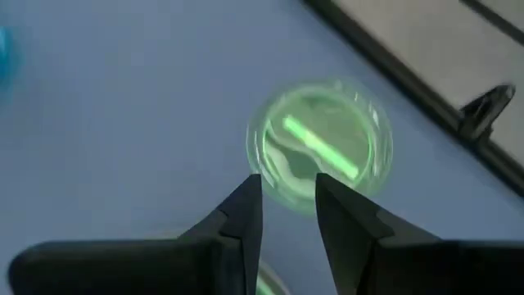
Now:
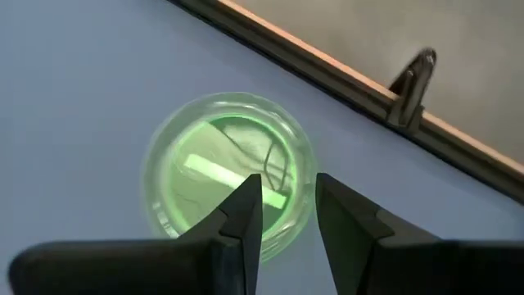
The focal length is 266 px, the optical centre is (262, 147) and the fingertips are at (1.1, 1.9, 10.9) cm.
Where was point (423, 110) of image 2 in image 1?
[491, 132]
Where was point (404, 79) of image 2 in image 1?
[479, 103]
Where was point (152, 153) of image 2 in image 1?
[261, 107]
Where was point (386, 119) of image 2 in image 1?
[458, 131]
